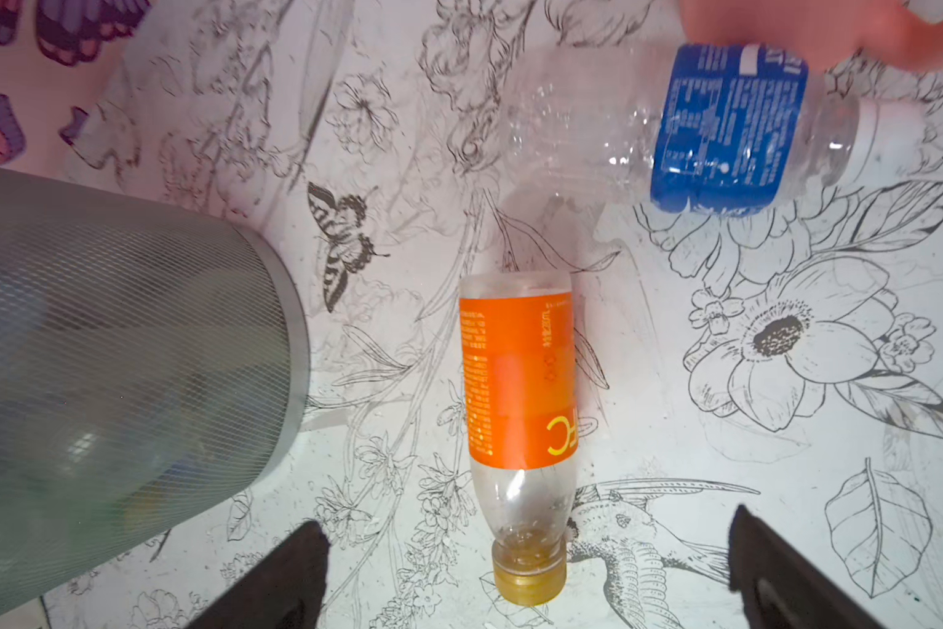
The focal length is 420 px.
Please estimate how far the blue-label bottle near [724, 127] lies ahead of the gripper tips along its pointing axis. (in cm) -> Estimated 10.9 cm.
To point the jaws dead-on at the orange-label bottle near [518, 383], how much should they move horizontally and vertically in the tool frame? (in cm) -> The alignment correction needed for the orange-label bottle near [518, 383] in gripper coordinates is 0.6 cm to the left and 2.6 cm down.
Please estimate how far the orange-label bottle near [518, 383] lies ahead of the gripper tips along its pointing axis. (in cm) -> Estimated 9.5 cm.
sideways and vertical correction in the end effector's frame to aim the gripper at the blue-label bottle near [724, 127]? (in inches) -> Aligning the claw with the blue-label bottle near [724, 127] in the gripper frame takes 2.9 in to the right and 3.0 in up.
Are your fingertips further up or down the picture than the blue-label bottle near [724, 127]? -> In the picture, the fingertips appear further down.
